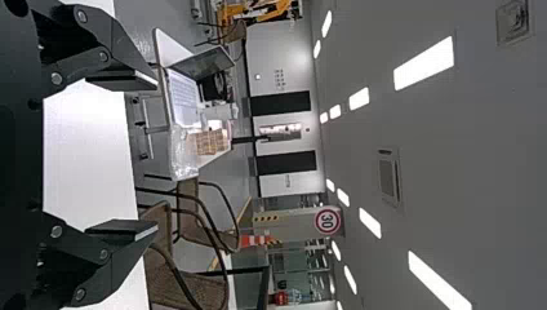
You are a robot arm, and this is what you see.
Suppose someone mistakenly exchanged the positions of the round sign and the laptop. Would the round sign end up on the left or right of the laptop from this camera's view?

left

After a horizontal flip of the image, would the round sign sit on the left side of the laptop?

yes

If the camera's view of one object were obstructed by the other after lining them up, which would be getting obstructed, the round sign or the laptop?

the round sign

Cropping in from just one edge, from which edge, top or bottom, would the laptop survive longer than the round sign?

bottom

